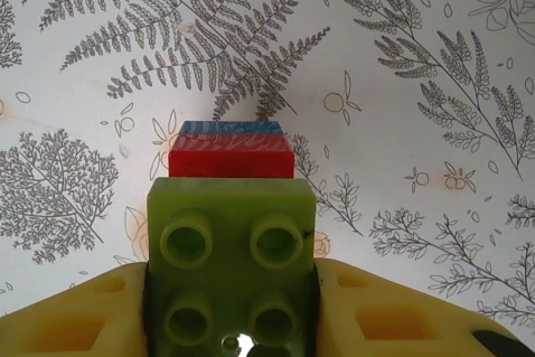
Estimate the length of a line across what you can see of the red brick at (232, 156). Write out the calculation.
Physical size: about 3.0 cm
Edges: (169, 156), (293, 156)
Apparent size = 293 - 169 = 124 px
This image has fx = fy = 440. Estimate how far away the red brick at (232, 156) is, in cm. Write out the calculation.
Depth = focal length * physical size / apparent size = 440 * 3.0 / 124 = 10.6 cm
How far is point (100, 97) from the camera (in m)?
0.184
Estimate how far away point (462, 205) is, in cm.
19.1
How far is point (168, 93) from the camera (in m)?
0.183
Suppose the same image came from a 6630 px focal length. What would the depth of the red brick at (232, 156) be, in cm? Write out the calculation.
Depth = focal length * physical size / apparent size = 6630 * 3.0 / 124 = 160.4 cm
